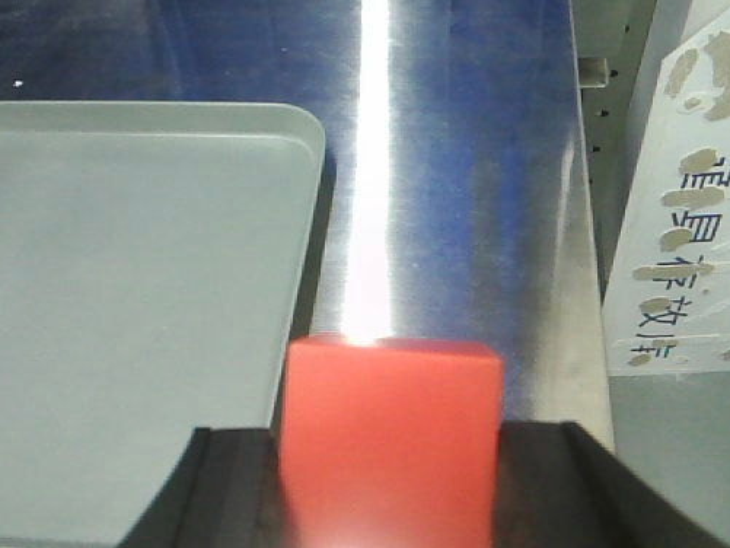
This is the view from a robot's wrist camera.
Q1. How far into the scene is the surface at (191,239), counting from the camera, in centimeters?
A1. 36.7 centimeters

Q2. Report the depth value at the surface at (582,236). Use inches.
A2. 13.9 inches

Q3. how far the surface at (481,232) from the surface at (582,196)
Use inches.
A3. 2.2 inches

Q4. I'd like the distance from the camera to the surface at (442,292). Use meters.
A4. 0.341 meters

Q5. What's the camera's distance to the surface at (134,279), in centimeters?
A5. 35.5 centimeters

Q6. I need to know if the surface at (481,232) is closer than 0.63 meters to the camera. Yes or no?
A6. Yes

